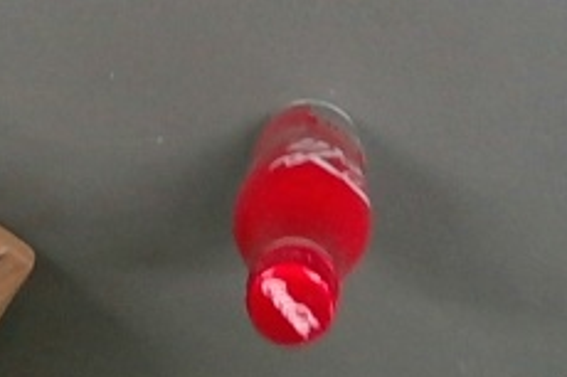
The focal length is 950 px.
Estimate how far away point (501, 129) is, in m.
0.462
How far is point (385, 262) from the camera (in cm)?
47.6
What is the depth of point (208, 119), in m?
0.466
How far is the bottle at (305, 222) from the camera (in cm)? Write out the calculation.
Real size ≈ 5.0 cm
Opposite edges: (235, 222), (371, 222)
Size in the image = 371 − 235 = 136 px
Distance from the camera = focal length × real size / size in the image = 950 × 5.0 / 136 = 34.9 cm
